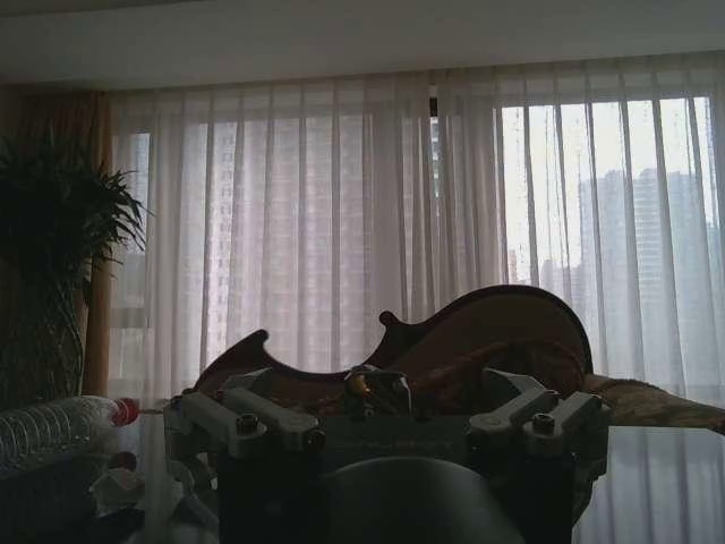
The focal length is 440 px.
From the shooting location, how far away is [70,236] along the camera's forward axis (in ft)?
6.067

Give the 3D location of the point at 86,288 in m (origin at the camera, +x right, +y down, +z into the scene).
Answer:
(-1.248, 0.060, 2.014)

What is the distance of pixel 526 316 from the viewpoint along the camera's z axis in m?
1.699

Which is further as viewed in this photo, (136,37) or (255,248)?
(255,248)

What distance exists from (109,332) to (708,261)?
3.253m

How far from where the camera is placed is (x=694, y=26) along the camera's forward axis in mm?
1921

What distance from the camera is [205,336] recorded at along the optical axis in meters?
2.463

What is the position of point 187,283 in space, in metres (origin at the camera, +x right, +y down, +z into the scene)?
(-0.975, 0.049, 2.517)

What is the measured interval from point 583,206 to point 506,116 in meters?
0.646

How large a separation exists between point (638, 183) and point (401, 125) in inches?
50.79

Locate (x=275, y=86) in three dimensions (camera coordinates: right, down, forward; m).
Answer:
(-0.482, -1.100, 2.567)

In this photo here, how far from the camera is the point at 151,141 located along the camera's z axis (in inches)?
103.77

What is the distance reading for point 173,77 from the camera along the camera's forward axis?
7.743 ft

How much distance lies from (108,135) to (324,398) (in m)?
2.057

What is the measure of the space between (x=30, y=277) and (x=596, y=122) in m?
2.839

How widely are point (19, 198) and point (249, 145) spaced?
117.7cm

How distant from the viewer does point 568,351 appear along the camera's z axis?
1478mm

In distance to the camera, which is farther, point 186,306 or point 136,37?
point 186,306

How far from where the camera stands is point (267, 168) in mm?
2528

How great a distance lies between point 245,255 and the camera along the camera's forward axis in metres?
2.487
